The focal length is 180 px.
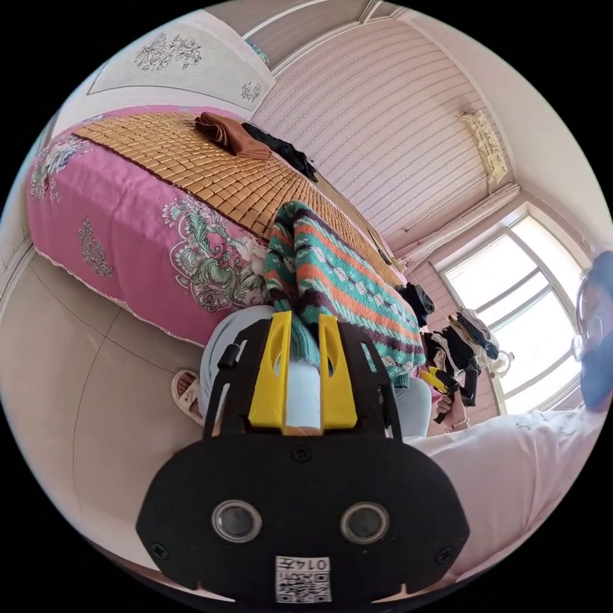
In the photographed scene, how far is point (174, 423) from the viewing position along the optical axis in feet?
1.369

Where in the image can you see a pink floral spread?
(127, 223)

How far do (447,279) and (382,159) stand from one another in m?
1.721

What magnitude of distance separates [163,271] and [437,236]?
2.800 metres

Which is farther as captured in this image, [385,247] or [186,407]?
[385,247]

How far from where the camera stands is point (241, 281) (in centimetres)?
27.2

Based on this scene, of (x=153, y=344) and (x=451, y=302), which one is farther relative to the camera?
(x=451, y=302)

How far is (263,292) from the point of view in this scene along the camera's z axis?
0.964 ft

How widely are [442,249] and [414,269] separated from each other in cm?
50.9

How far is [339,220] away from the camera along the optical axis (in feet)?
2.892

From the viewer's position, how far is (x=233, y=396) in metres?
0.067

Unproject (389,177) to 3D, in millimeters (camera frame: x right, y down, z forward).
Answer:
(956, -1613, 1648)

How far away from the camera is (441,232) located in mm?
1922

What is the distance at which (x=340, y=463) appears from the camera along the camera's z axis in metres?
0.043

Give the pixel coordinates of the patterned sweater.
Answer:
[345,267]

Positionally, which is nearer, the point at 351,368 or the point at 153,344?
the point at 351,368

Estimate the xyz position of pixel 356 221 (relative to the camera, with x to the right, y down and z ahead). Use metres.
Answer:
(0.390, -0.751, 1.343)

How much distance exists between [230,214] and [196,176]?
0.130 metres

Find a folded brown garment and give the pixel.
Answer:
[230,134]

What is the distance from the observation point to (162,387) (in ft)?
1.460
